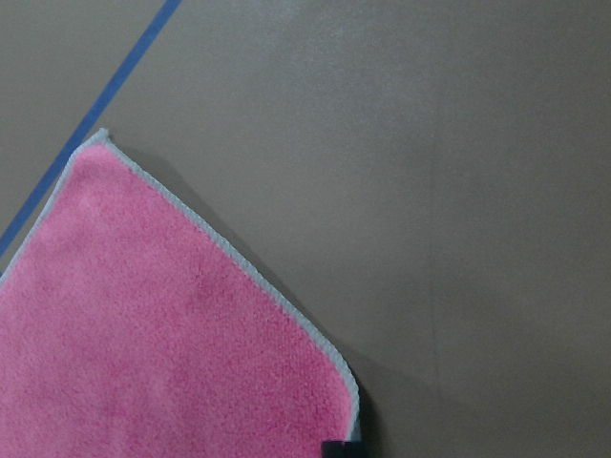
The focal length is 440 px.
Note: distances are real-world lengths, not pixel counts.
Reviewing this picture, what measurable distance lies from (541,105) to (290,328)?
14.2cm

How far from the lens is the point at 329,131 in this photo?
211mm

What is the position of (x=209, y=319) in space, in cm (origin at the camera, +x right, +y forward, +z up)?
(-4.7, 21.6, -4.5)

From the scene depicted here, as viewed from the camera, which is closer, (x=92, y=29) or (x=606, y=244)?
(x=606, y=244)

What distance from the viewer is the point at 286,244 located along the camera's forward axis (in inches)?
8.30

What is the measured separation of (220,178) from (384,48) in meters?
0.103

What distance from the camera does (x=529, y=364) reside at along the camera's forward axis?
16.7cm

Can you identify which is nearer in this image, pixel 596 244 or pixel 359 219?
pixel 596 244

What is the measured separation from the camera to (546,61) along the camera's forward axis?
7.06 inches

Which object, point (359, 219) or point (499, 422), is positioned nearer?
point (499, 422)

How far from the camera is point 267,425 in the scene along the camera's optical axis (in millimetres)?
197

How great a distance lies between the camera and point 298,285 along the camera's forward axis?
20.6 centimetres

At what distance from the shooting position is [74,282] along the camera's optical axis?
0.252 metres

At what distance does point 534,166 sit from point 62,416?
268 millimetres

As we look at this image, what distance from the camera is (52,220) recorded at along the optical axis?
267mm

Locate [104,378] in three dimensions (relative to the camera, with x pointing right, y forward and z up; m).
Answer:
(-0.107, 0.235, -0.081)

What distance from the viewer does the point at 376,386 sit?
18.7 centimetres

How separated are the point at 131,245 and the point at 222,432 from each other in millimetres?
109

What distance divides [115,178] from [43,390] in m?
0.128

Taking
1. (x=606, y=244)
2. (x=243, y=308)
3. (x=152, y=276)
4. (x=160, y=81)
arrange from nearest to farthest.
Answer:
1. (x=606, y=244)
2. (x=243, y=308)
3. (x=152, y=276)
4. (x=160, y=81)

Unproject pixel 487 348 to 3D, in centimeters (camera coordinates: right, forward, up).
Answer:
(7.1, 17.3, -4.8)

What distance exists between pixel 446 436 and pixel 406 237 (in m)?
0.081

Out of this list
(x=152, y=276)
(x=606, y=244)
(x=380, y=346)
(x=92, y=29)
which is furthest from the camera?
(x=92, y=29)
